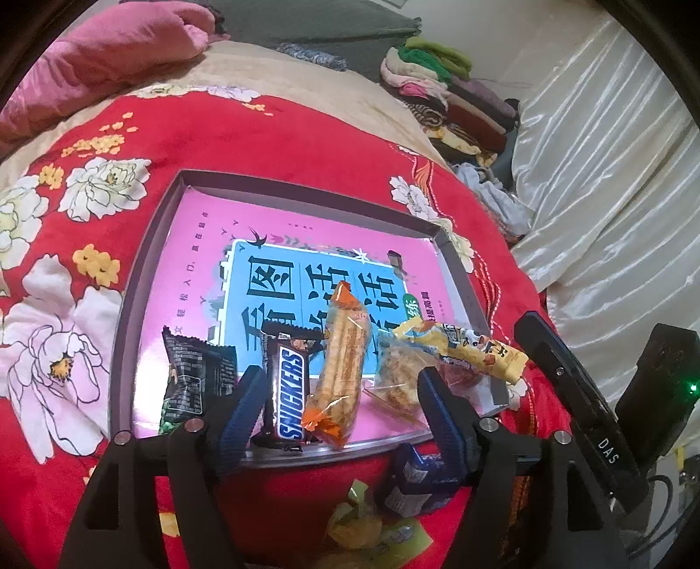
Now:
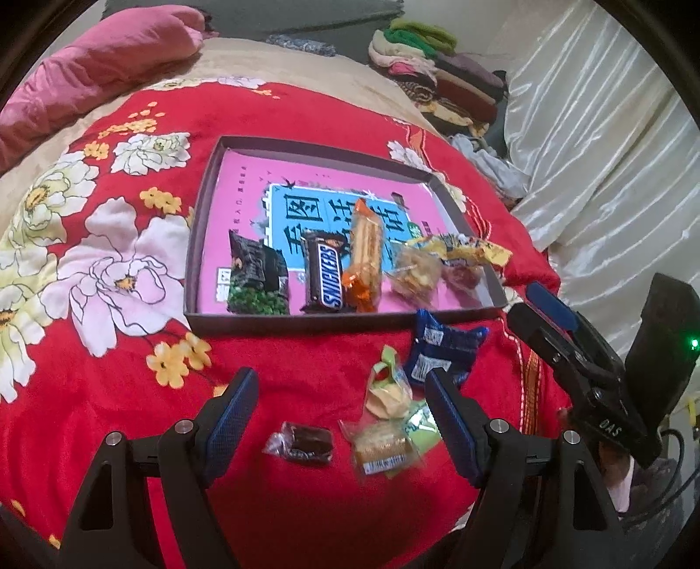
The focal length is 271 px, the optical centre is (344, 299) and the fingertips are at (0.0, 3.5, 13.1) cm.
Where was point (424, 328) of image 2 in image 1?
[404, 464]
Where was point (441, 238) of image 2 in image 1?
[443, 330]
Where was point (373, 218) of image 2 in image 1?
[356, 312]
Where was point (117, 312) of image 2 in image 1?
[50, 417]
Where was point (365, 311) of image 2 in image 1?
[332, 444]
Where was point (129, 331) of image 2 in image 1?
[62, 446]
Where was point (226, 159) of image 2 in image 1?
[185, 202]
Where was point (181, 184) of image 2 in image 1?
[123, 239]
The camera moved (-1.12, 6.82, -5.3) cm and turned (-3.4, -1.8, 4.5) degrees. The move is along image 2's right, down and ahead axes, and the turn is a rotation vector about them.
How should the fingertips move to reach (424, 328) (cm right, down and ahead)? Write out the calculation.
In image 1: (404, 464)
Lens distortion: too large to triangulate
Depth by eye ≈ 19.9 cm
Right of the camera ≈ 6.1 cm
Down from the camera ≈ 2.2 cm
From the fingertips = (right, down, depth) - fingertips = (6.1, 2.2, 19.9) - (0.0, 3.5, 13.1) = (6.1, -1.3, 6.8) cm
Between the fingers? no
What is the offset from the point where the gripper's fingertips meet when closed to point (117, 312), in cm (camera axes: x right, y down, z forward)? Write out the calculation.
In image 1: (50, 417)
Lens distortion: too large to triangulate
Depth by eye ≈ 13.2 cm
Right of the camera ≈ -15.0 cm
Down from the camera ≈ 0.8 cm
From the fingertips = (right, down, depth) - fingertips = (-15.0, 0.8, 13.2) - (0.0, 3.5, 13.1) = (-15.0, -2.7, 0.1) cm
Between the fingers? no
